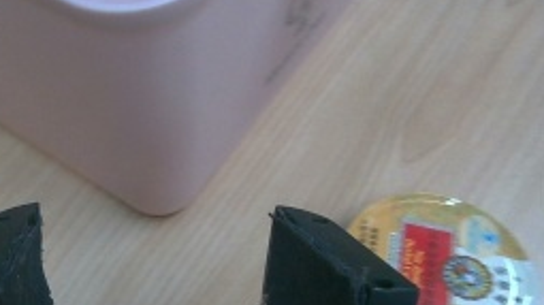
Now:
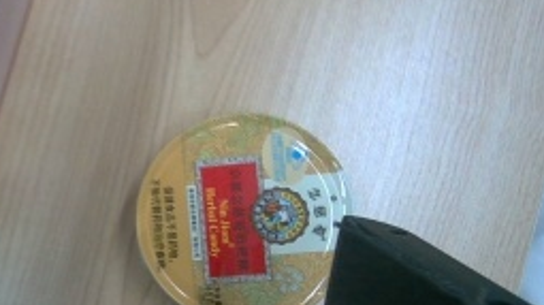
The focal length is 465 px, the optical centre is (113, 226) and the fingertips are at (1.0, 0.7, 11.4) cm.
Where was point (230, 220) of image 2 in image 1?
[423, 267]
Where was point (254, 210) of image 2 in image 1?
[445, 266]
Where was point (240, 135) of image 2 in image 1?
[442, 210]
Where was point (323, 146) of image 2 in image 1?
[515, 239]
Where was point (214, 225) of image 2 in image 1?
[408, 266]
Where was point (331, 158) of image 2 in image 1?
[520, 250]
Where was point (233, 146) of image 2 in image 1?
[435, 216]
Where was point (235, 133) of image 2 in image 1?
[438, 208]
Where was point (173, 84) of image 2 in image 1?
[379, 172]
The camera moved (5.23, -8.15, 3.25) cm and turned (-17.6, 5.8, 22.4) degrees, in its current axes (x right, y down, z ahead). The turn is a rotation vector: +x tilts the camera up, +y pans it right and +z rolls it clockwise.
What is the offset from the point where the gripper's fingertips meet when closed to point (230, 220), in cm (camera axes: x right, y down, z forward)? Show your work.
In image 1: (423, 267)
Lens distortion: small
Without the rotation = (423, 267) rotated by (17.6, -5.8, -22.4) degrees = (340, 14)
Shift in y = 14 - 220 = -206 px
Pixels from centre = 14 - 226 = -212 px
Depth = (focal length * move down - pixels from centre * move ahead) / shift = (465 * (-8.15) - (-212) * 3.25) / (-206) = (-3789.75 - (-689)) / (-206) = -3100.75 / (-206) = 15.1 cm
Right of the camera = (x - centre x) * depth / focal length = (230 - 113) * 15.1 / 465 = 3.8 cm
Down from the camera = (y - centre y) * depth / focal length = (220 - 226) * 15.1 / 465 = -0.2 cm
Offset = (right, down, depth) - fingertips = (3.8, -0.2, 15.1) - (1.0, 0.7, 11.4) = (2.8, -0.9, 3.7) cm
Would the fingertips close on that exact spot? no
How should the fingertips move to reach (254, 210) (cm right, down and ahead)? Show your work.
In image 1: (445, 266)
Lens distortion: small
Without the rotation = (445, 266) rotated by (17.6, -5.8, -22.4) degrees = (360, 5)
Shift in y = 5 - 210 = -205 px
Pixels from centre = 5 - 226 = -221 px
Depth = (focal length * move down - pixels from centre * move ahead) / shift = (465 * (-8.15) - (-221) * 3.25) / (-205) = (-3789.75 - (-718.25)) / (-205) = -3071.5 / (-205) = 15.0 cm
Right of the camera = (x - centre x) * depth / focal length = (254 - 113) * 15.0 / 465 = 4.5 cm
Down from the camera = (y - centre y) * depth / focal length = (210 - 226) * 15.0 / 465 = -0.5 cm
Offset = (right, down, depth) - fingertips = (4.5, -0.5, 15.0) - (1.0, 0.7, 11.4) = (3.5, -1.2, 3.6) cm
Would the fingertips close on that exact spot? no
